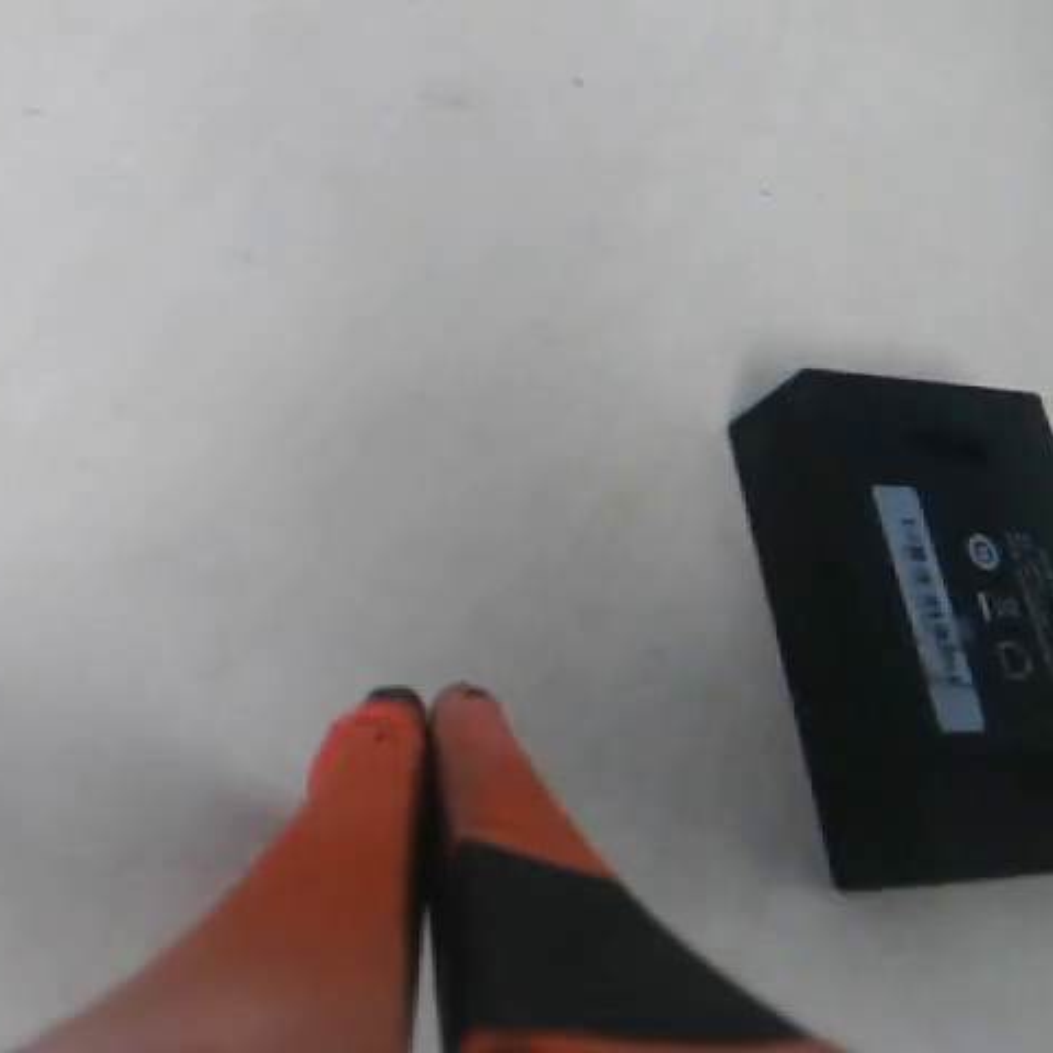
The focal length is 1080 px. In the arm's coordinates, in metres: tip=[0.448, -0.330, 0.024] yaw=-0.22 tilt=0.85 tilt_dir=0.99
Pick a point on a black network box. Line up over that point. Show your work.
Black network box: pixel (955, 657)
Where the gripper would land: (335, 806)
Error right in the picture ≈ 0.090 m
Error up in the picture ≈ 0.023 m
Picture right, in the arm's axes = (cos(yaw), sin(yaw)) = (cos(-0.22), sin(-0.22)) = (0.976, -0.218)
Picture up, in the arm's axes = (-sin(yaw), cos(yaw)) = (0.218, 0.976)
Move = error right * picture right + error up * picture up = 0.090 * (0.976, -0.218) + 0.023 * (0.218, 0.976) = (0.093, 0.003) m
Target = tip + move = (0.448, -0.330) + (0.093, 0.003) = (0.541, -0.327) m
Length of the move = sqrt(0.093^2 + 0.003^2) = 0.093 m
Lined up before the move (within 0.02 m)? 0.093 >= 0.02, so no
